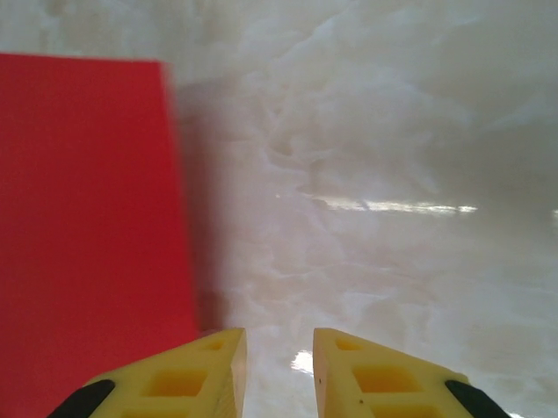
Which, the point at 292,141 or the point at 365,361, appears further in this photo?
the point at 292,141

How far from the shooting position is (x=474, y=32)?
12.8 centimetres

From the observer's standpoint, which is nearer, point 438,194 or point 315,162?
point 438,194

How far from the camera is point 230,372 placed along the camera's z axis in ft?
0.23

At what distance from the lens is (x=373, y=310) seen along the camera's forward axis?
0.15m

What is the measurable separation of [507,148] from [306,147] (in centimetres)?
8.2

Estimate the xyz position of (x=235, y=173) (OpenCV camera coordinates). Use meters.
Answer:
(-0.024, -0.019, 0.189)

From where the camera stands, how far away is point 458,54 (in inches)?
5.18

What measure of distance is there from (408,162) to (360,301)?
65mm

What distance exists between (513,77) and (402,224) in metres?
0.07

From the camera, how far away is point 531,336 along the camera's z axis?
125 millimetres

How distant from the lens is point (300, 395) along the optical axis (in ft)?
0.58

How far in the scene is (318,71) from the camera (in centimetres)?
16.1

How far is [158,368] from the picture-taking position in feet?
0.23

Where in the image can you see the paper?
(85, 227)

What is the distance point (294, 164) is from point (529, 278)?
0.349 ft

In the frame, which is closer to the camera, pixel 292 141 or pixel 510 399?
pixel 510 399

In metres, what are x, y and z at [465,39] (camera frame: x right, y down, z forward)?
(0.070, -0.064, 0.130)
